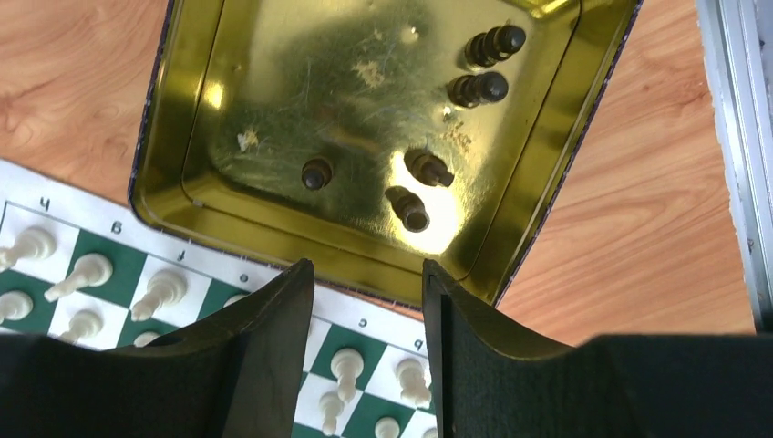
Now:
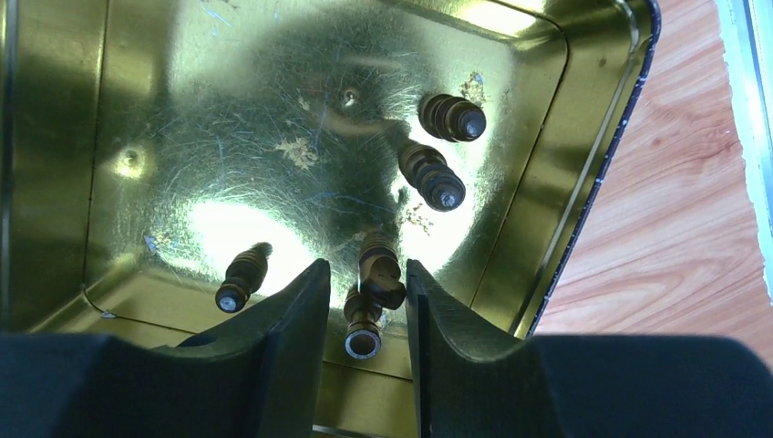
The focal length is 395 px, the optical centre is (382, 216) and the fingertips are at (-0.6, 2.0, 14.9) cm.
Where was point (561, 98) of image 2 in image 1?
[574, 43]
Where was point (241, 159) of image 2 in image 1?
[324, 75]
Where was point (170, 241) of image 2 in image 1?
[257, 141]
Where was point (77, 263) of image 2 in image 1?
[180, 158]
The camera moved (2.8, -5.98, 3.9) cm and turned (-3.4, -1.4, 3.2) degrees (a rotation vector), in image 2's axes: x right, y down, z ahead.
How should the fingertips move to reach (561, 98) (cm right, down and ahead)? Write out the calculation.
Same point in image 1: (574, 43)
Lens distortion: small
Without the rotation = (574, 43) rotated by (3.4, 1.4, -3.2) degrees = (581, 1)
Disparity in y = 1 - 98 = -97 px
Pixels from centre = 1 - 216 = -215 px
Depth = (focal length * move down - pixels from centre * move ahead) / disparity = (395 * (-5.98) - (-215) * 3.9) / (-97) = (-2362.1 - (-838.5)) / (-97) = -1523.6 / (-97) = 15.7 cm
Right of the camera = (x - centre x) * depth / focal length = (561 - 382) * 15.7 / 395 = 7.1 cm
Down from the camera = (y - centre y) * depth / focal length = (98 - 216) * 15.7 / 395 = -4.7 cm
From the fingertips = (right, down, depth) - fingertips = (7.1, -4.7, 15.7) - (-0.6, 2.0, 14.9) = (7.7, -6.7, 0.8) cm
If I closed now, would that point be between the fingertips? no
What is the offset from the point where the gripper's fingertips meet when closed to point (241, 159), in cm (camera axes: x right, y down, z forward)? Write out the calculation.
Same point in image 1: (324, 75)
Lens distortion: small
Without the rotation = (324, 75) rotated by (3.4, 1.4, -3.2) degrees = (324, 52)
Disparity in y = 52 - 159 = -107 px
Pixels from centre = 52 - 216 = -164 px
Depth = (focal length * move down - pixels from centre * move ahead) / disparity = (395 * (-5.98) - (-164) * 3.9) / (-107) = (-2362.1 - (-639.6)) / (-107) = -1722.5 / (-107) = 16.1 cm
Right of the camera = (x - centre x) * depth / focal length = (241 - 382) * 16.1 / 395 = -5.7 cm
Down from the camera = (y - centre y) * depth / focal length = (159 - 216) * 16.1 / 395 = -2.3 cm
From the fingertips = (right, down, depth) - fingertips = (-5.7, -2.3, 16.1) - (-0.6, 2.0, 14.9) = (-5.1, -4.3, 1.2) cm
If I closed now, would that point be between the fingertips? no
